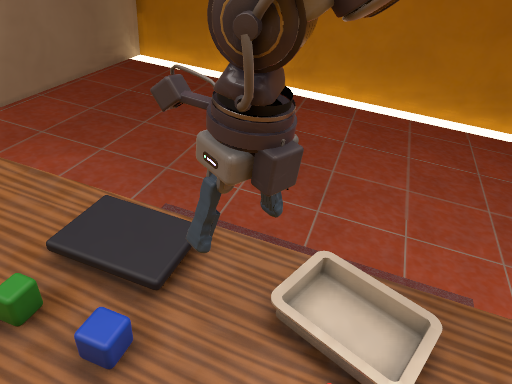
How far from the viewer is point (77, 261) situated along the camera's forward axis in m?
0.62

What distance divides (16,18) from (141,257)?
10.064 feet

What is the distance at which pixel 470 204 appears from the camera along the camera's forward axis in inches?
94.65

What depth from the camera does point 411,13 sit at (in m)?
3.23

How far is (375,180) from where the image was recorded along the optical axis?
2.53 m

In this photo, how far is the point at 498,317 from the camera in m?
0.64

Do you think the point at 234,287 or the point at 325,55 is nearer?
the point at 234,287

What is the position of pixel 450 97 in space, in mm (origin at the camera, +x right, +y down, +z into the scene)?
(1800, -875, 3462)

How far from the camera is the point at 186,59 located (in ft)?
13.70

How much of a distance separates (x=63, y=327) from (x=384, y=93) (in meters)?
3.64

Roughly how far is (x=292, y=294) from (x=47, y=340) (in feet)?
1.20

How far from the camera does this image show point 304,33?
0.22 meters

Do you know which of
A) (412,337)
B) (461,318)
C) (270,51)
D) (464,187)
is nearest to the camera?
(270,51)

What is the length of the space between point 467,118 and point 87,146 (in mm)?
3293

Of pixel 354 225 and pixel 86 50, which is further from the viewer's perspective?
pixel 86 50

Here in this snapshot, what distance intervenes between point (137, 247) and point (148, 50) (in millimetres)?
4154

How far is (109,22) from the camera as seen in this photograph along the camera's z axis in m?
3.74

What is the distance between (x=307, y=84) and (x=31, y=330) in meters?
3.67

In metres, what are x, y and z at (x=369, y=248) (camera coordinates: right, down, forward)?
(0.595, 0.296, 1.961)

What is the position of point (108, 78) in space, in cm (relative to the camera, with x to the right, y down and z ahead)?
(-142.6, -109.8, 361.7)

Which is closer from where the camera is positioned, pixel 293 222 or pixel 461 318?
pixel 461 318

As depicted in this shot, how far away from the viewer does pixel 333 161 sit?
106.11 inches

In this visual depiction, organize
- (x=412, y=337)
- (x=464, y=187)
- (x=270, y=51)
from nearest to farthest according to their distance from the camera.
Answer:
(x=270, y=51)
(x=412, y=337)
(x=464, y=187)
